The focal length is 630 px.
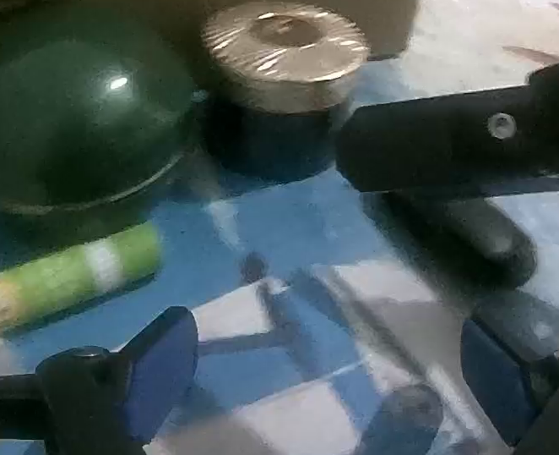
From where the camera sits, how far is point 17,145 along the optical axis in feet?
0.51

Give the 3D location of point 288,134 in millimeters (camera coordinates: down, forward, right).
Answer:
(-31, 209, 3)

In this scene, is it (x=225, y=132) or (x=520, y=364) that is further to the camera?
(x=225, y=132)

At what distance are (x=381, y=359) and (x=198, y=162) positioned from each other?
3.82 inches

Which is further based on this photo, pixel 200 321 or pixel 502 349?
pixel 200 321

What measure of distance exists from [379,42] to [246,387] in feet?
0.59

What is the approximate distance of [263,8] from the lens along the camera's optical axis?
0.22 m

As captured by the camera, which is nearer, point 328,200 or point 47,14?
point 47,14

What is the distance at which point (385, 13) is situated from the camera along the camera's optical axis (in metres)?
0.27

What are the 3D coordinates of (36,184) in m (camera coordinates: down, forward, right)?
(-0.010, 0.160, -0.065)

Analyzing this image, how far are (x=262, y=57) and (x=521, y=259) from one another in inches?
4.13

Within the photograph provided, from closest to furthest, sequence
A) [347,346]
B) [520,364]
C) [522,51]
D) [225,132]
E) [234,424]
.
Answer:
[520,364] < [234,424] < [347,346] < [225,132] < [522,51]

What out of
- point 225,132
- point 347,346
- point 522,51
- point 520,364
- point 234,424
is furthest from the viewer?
point 522,51

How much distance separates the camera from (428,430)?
0.524 feet

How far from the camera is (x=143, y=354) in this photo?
0.11 m

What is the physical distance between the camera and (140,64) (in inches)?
6.90

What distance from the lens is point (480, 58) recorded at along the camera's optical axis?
305 mm

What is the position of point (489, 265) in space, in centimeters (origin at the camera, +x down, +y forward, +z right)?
(1.3, 19.1, 6.5)

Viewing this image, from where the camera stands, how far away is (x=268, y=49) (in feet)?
0.66

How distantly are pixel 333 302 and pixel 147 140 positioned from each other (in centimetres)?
7.2

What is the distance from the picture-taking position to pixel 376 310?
0.614 feet

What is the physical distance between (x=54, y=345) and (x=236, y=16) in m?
0.13
